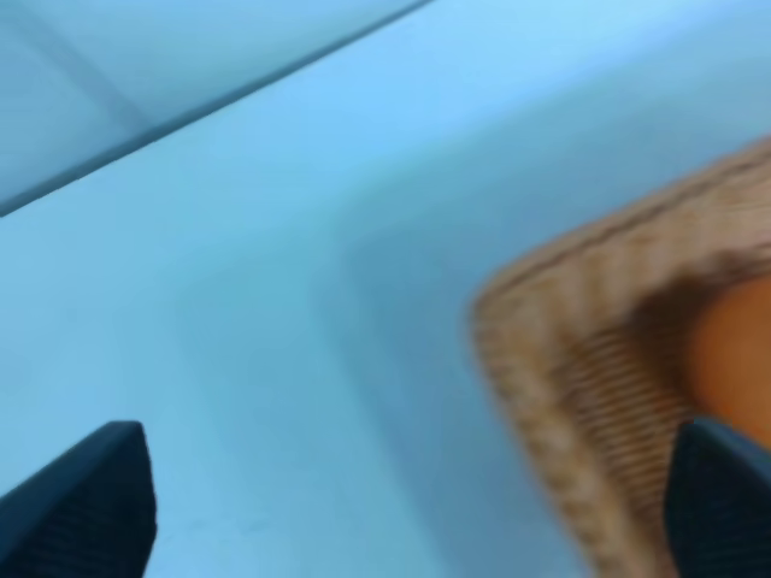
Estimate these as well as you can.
**quick check: the orange seen at <734, 363> left or right of the tool tip
Reply in plain English.**
To bring the tool in line with the orange seen at <734, 363>, nudge it right.

**From this vantage point, how far off is the orange seen at <734, 363>? A rough figure will do. Reply in plain English.**
From the viewpoint of this photo, the orange seen at <734, 363> is 329 mm away.

